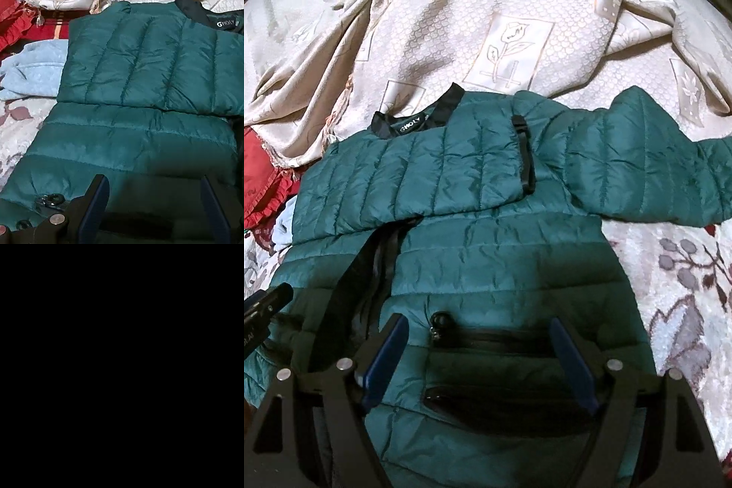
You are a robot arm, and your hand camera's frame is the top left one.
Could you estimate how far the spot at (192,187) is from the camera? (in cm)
15.3 cm
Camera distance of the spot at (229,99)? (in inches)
8.2 in
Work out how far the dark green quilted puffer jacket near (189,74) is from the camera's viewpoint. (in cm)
22.7 cm
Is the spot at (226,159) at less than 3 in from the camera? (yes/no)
no
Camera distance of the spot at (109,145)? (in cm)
19.0 cm
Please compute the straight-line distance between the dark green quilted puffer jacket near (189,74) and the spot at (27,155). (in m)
0.197 m
